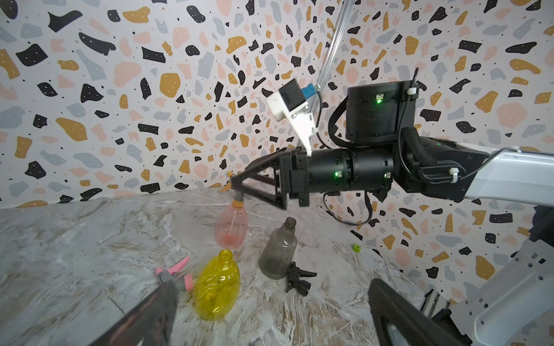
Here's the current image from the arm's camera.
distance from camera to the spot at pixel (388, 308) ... 77 millimeters
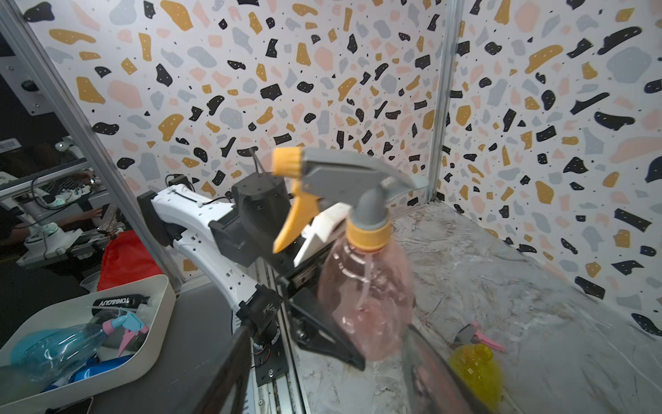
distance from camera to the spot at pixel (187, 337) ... 605 millimeters
